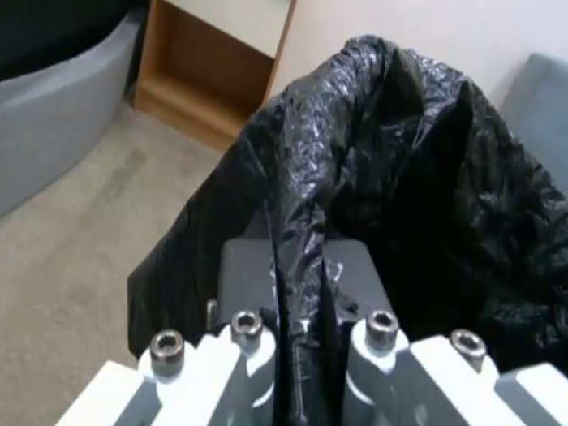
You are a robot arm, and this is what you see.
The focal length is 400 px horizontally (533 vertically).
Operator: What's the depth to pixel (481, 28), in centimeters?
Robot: Approx. 147.3 centimeters.
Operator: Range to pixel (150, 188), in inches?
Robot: Approx. 38.8 inches.
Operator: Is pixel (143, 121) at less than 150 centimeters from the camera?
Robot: Yes.
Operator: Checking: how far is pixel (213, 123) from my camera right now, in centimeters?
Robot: Approx. 127.4 centimeters.
